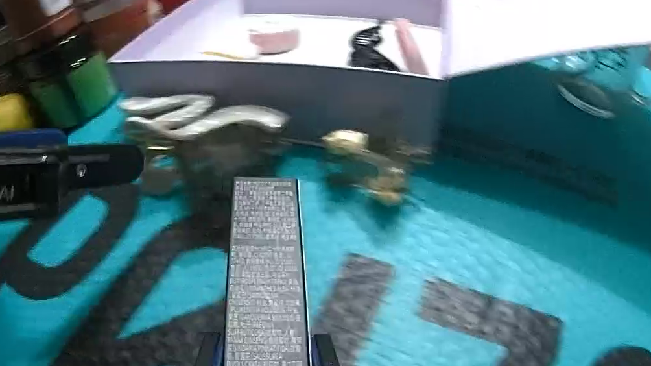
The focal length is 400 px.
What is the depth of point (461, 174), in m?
0.209
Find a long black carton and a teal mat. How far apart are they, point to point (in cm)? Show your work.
Long black carton: at (266, 315), depth ≈ 11.8 cm
Teal mat: at (470, 264), depth ≈ 17.2 cm
Difference across the image ≈ 9.7 cm
Depth difference = 17.2 - 11.8 = 5.4 cm
Distance = √(difference across the image² + depth difference²) = √(9.7² + 5.4²) = 11.1 cm
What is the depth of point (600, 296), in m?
0.146
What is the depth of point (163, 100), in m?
0.241
